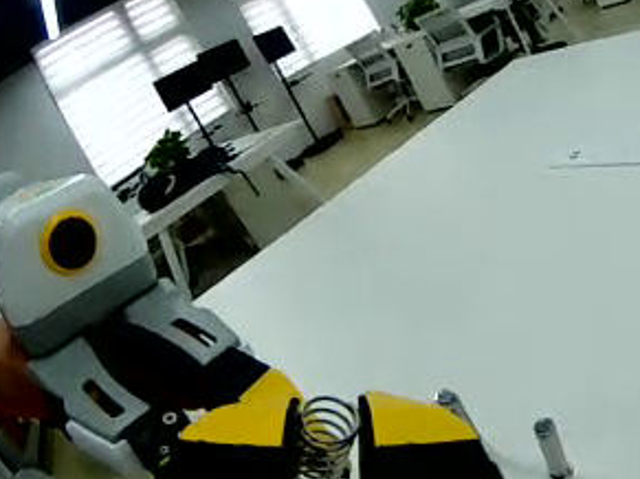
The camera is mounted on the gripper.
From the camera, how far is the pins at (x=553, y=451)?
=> The camera is separated from the pins at (x=553, y=451) by 21.8 cm.
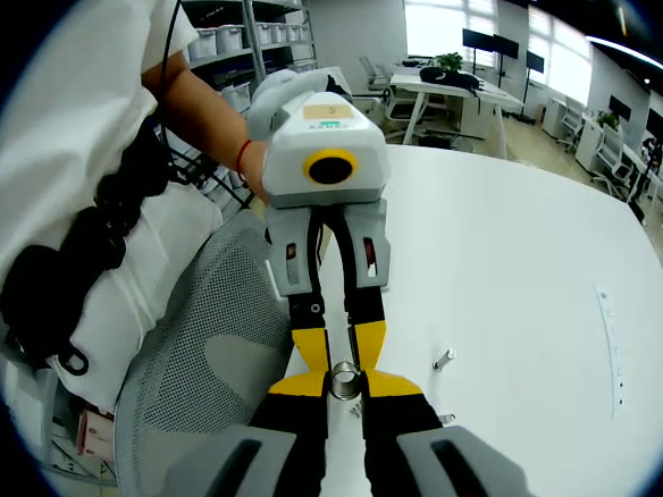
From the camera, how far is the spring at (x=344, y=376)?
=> The camera is separated from the spring at (x=344, y=376) by 11.2 cm.
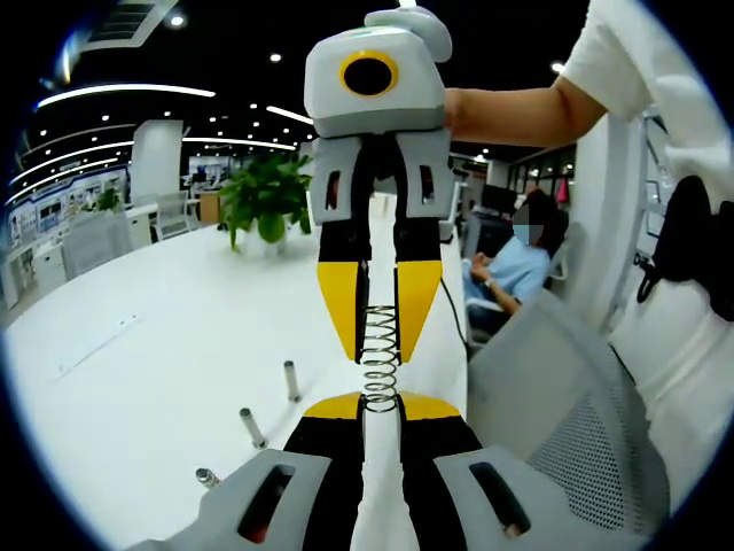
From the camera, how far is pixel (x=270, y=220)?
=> The camera is separated from pixel (x=270, y=220) by 58.9 cm.
